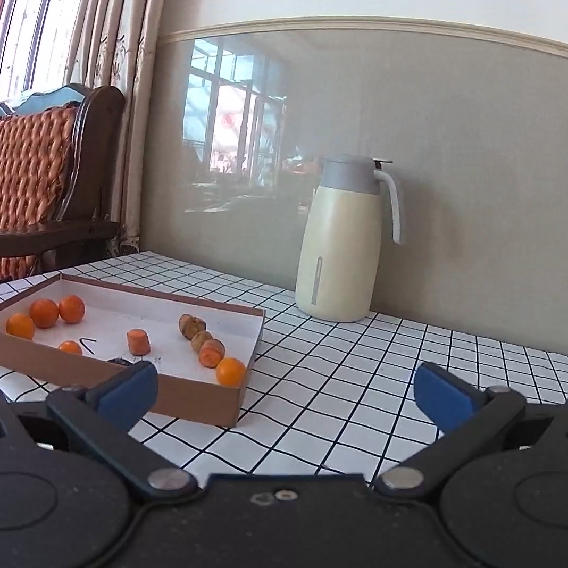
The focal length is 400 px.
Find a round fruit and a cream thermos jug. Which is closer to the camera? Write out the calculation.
Round fruit: pixel (20, 324), depth ≈ 40.2 cm
Cream thermos jug: pixel (339, 257), depth ≈ 62.7 cm
Depths: 40.2 < 62.7
Closer: round fruit
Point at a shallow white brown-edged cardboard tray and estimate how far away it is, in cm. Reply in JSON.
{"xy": [189, 389], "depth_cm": 34.2}
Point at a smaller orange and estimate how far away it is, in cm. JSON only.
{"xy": [230, 370], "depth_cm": 41.1}
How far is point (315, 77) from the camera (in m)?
0.735
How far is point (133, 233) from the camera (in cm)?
95.9
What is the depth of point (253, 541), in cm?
4.4
